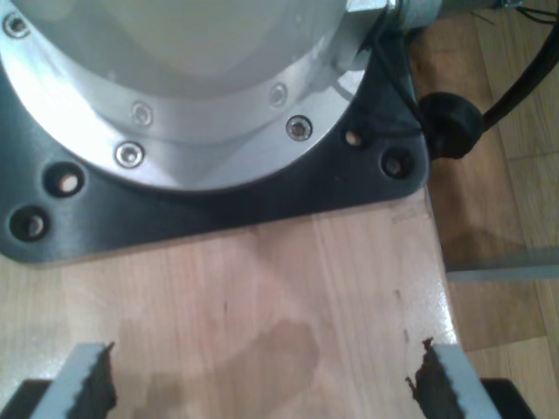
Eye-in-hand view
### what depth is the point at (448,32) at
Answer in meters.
Roughly 1.059 meters

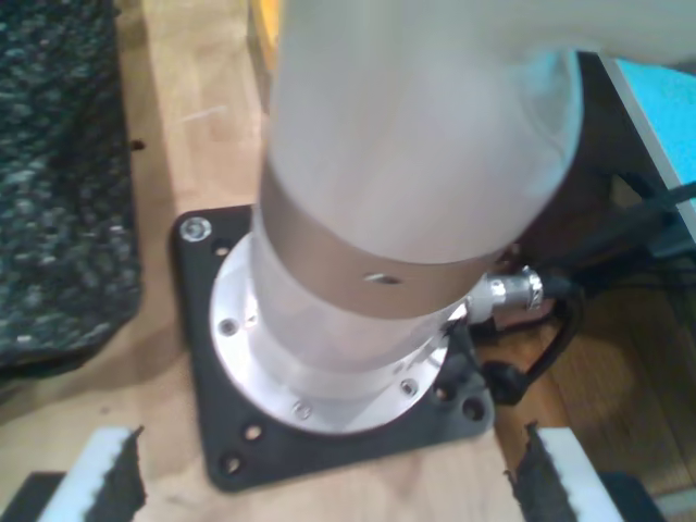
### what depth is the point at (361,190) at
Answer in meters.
Roughly 0.149 meters

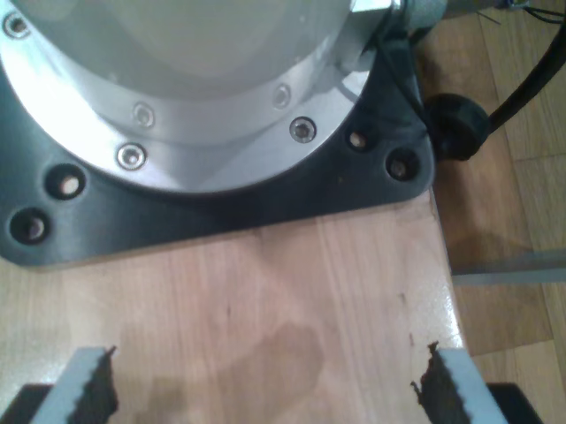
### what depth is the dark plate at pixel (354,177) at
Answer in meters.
Roughly 0.184 meters

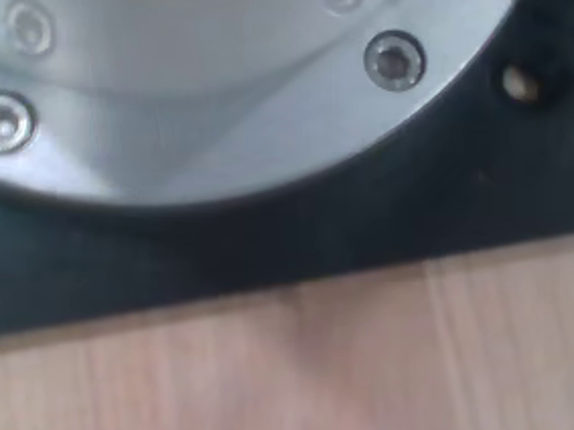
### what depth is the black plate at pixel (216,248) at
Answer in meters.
Roughly 0.163 meters

